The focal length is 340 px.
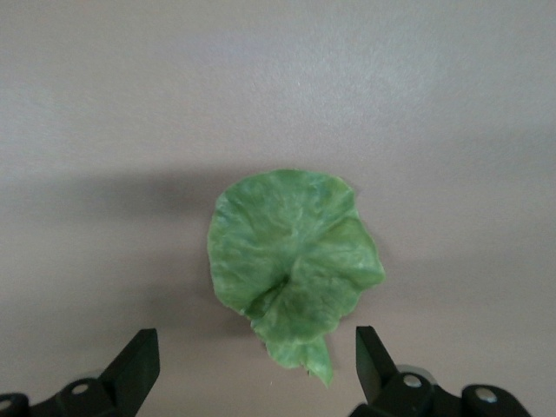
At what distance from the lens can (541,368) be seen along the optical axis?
0.781ft

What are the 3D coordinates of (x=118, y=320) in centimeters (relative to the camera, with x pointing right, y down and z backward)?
(-11.0, 7.5, -22.7)

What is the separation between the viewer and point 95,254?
21.7 centimetres

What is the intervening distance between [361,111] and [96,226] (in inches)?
7.08

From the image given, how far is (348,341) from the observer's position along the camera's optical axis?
23.3cm

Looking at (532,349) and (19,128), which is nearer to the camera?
(19,128)

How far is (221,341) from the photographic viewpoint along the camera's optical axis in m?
0.23

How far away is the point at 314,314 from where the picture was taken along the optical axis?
8.53 inches

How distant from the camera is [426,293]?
226mm

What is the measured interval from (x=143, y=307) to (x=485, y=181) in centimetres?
23.6

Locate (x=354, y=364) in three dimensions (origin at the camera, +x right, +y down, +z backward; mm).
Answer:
(52, 109, -237)

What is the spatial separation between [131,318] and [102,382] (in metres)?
0.12

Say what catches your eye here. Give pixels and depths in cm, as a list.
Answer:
- lettuce (290,261): 21.3 cm

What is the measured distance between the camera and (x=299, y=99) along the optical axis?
19.9cm

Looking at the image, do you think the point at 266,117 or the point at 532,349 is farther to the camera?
the point at 532,349

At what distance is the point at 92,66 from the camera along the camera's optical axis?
19.3 centimetres

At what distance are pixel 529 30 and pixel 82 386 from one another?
10.76 inches
